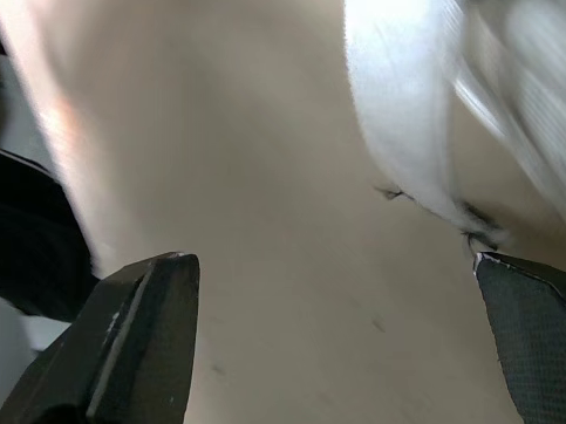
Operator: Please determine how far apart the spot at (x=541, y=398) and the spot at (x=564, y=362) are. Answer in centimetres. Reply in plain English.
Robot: Going straight from the spot at (x=541, y=398) to the spot at (x=564, y=362) covers 1.0 cm.
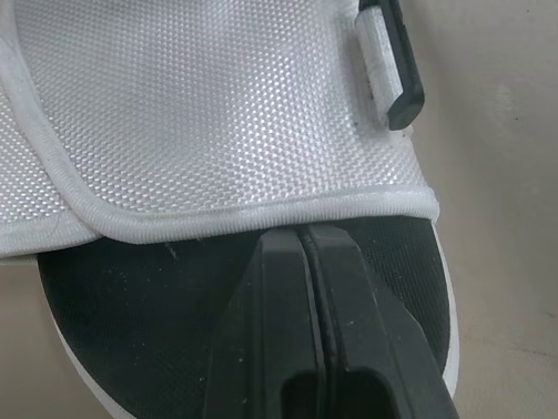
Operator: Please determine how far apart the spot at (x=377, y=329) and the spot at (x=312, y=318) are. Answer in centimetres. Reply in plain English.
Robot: Going straight from the spot at (x=377, y=329) to the spot at (x=312, y=318) covers 0.9 cm.
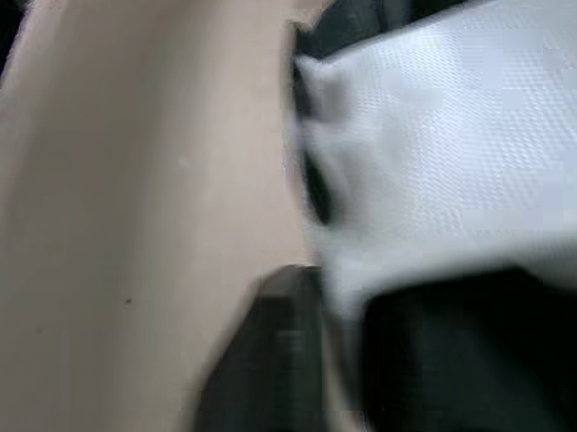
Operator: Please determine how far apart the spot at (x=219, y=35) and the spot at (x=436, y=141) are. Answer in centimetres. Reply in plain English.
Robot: Going straight from the spot at (x=219, y=35) to the spot at (x=436, y=141) covers 16.6 cm.
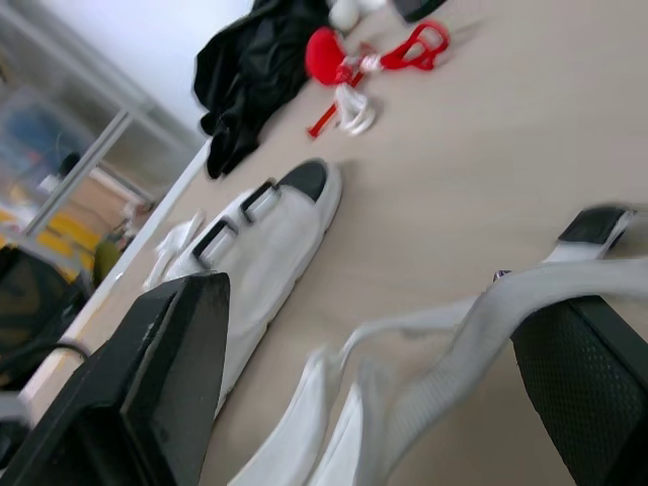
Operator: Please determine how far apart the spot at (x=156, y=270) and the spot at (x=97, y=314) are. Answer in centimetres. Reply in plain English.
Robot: Going straight from the spot at (x=156, y=270) to the spot at (x=97, y=314) covers 38.9 cm.
